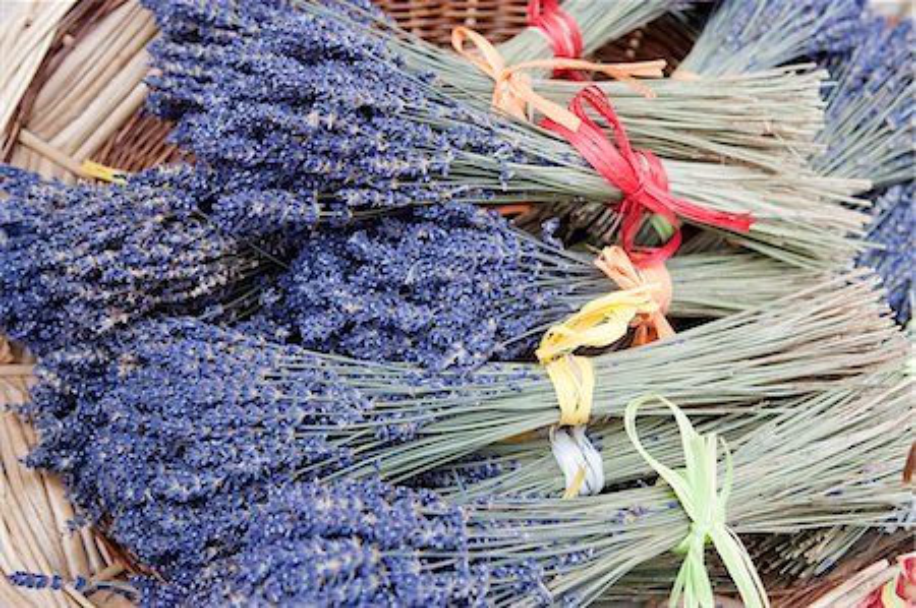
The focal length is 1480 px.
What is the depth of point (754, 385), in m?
0.603
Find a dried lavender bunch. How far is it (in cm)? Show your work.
Pixel: (524, 389)
Opposite edges: (60, 419), (902, 346)
Apparent size = √((902 − 60)² + (419 − 346)²) = 845 px
Actual size ≈ 33.5 cm
Distance from the camera = focal length × actual size / apparent size = 1480 × 33.5 / 845 = 58.7 cm
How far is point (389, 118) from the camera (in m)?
0.566
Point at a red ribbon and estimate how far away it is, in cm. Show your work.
Pixel: (636, 179)
Opposite edges: (570, 102), (737, 230)
Apparent size = √((737 − 570)² + (230 − 102)²) = 210 px
Actual size ≈ 8.7 cm
Distance from the camera = focal length × actual size / apparent size = 1480 × 8.7 / 210 = 61.3 cm
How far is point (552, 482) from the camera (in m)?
0.578
